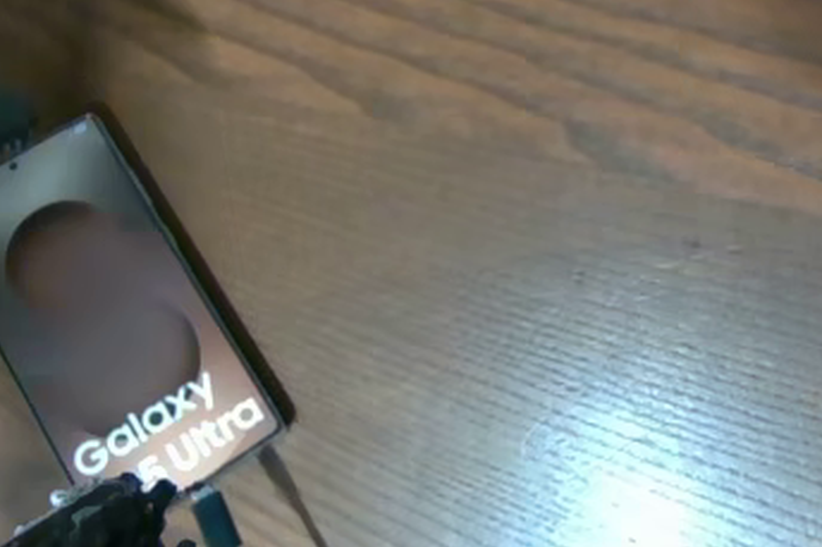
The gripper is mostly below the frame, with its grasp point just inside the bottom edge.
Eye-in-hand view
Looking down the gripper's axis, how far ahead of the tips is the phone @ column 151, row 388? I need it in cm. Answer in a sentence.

Ignoring sideways offset, the phone @ column 151, row 388 is ahead of the fingertips along the gripper's pointing direction by 18.5 cm.

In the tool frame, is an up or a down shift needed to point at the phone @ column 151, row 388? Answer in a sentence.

In the gripper's frame, the vertical direction toward the phone @ column 151, row 388 is down.

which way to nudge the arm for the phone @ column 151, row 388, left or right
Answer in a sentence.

With the gripper as reference, the phone @ column 151, row 388 sits to the left.

